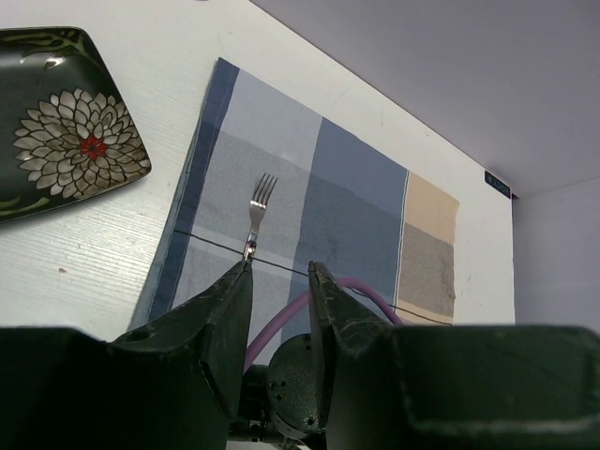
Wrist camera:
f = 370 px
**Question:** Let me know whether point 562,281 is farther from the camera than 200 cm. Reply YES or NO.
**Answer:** NO.

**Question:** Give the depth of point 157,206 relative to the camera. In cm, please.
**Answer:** Approx. 44.6 cm.

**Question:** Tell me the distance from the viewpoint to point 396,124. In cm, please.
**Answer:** Approx. 72.5 cm.

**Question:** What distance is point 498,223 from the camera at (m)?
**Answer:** Approx. 0.851 m.

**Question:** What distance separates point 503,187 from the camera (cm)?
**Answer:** Approx. 90.0 cm.

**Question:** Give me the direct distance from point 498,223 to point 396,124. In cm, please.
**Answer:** Approx. 35.9 cm.

